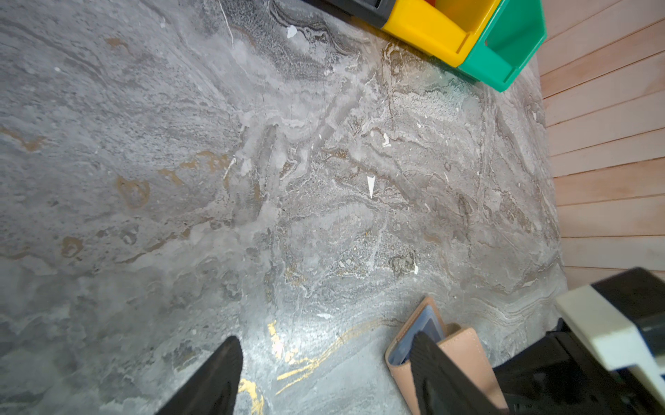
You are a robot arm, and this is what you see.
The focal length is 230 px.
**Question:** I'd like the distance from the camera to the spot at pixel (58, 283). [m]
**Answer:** Around 0.105 m.

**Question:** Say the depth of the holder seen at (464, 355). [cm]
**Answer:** 18.3 cm.

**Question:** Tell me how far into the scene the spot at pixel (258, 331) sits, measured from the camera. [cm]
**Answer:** 14.8 cm, roughly.

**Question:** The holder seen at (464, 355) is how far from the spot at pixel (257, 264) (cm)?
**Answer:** About 17.3 cm.

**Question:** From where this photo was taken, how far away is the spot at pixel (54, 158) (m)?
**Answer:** It's 0.108 m away.

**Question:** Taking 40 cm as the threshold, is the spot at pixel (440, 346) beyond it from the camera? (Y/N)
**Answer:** N.

